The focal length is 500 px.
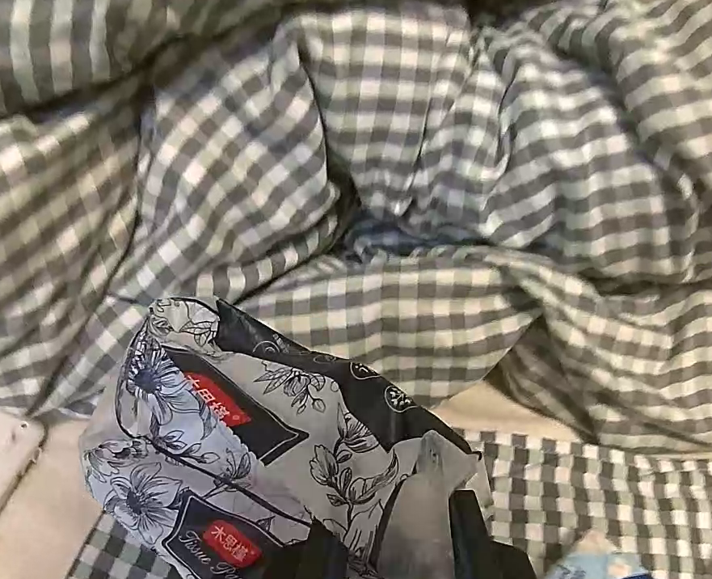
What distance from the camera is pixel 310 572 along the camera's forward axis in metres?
0.079

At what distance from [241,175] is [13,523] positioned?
24.8 centimetres

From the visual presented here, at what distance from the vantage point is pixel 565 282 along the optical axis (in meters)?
0.271

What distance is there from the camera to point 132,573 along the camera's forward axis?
0.656 ft

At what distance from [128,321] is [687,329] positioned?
337 millimetres

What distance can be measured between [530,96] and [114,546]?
1.067 ft

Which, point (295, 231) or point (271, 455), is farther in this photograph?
point (295, 231)

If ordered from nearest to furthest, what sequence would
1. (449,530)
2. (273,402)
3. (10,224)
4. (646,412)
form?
(449,530) < (273,402) < (10,224) < (646,412)

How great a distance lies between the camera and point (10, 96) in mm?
174

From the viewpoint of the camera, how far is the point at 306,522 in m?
0.113

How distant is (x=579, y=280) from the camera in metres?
0.276

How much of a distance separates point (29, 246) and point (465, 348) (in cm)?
23.3

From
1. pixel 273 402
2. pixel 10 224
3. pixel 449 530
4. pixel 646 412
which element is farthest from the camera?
pixel 646 412

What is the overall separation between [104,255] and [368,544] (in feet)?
0.707

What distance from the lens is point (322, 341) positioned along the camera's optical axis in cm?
27.2

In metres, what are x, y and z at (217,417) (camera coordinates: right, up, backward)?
(-0.037, -0.033, -0.125)

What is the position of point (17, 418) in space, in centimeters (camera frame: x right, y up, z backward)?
(-23.6, -7.6, -27.9)

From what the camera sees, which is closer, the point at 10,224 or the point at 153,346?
the point at 153,346

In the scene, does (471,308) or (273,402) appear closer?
(273,402)

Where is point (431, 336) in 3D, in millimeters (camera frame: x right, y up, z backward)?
(41, -26, -270)

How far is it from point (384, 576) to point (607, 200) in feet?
0.758

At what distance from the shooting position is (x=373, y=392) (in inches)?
5.46

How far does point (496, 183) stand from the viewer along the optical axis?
26.7cm
